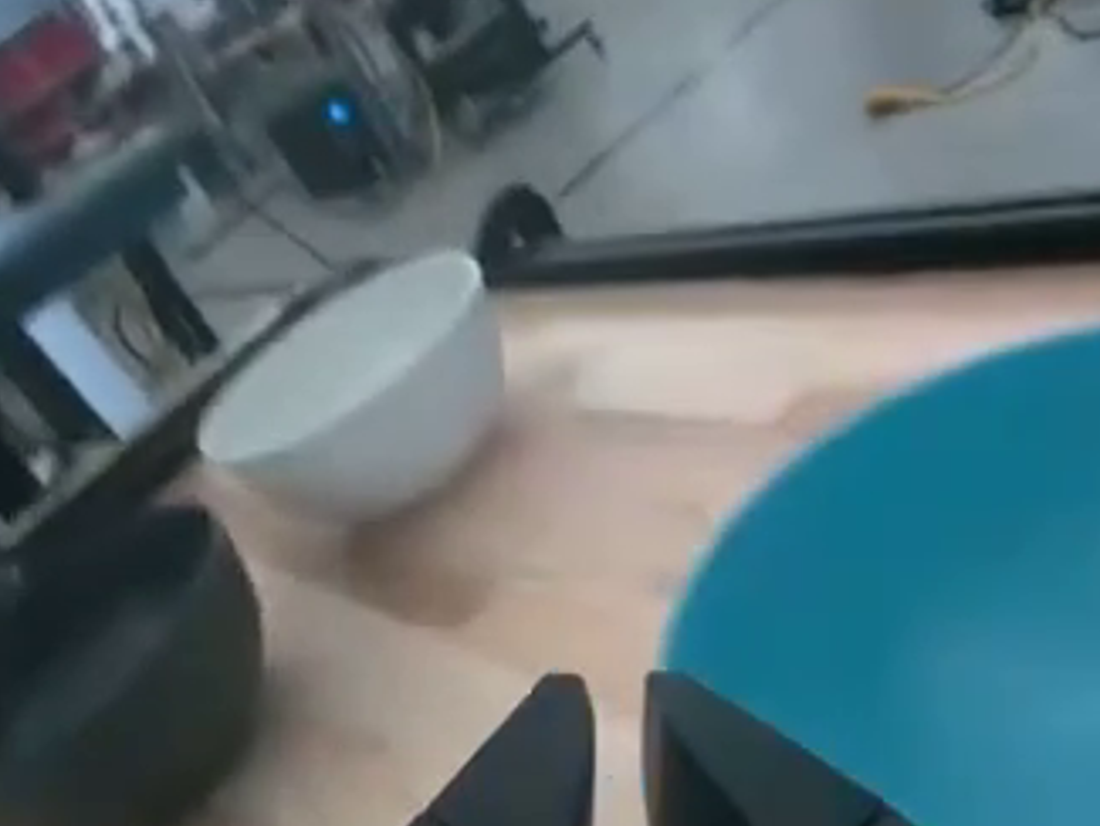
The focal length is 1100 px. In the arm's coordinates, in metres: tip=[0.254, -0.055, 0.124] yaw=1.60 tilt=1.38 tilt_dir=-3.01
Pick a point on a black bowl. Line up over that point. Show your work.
Black bowl: at (79, 773)
Spot straight below the gripper: below the image
Gap right in the image ≈ -0.217 m
Gap up in the image ≈ 0.168 m
Image right, in the arm's axes = (cos(yaw), sin(yaw)) = (cos(1.60), sin(1.60)) = (-0.029, 1.000)
Image up, in the arm's axes = (-sin(yaw), cos(yaw)) = (-1.000, -0.029)
Move = gap right × image right + gap up × image up = -0.217 × (-0.029, 1.000) + 0.168 × (-1.000, -0.029) = (-0.162, -0.222) m
Goal = tip + move = (0.254, -0.055) + (-0.162, -0.222) = (0.092, -0.277) m
Length of the move = √((-0.162)² + (-0.222)²) = 0.275 m
Lined up to begin with (within 0.02 m)? 0.275 ≥ 0.02, so no
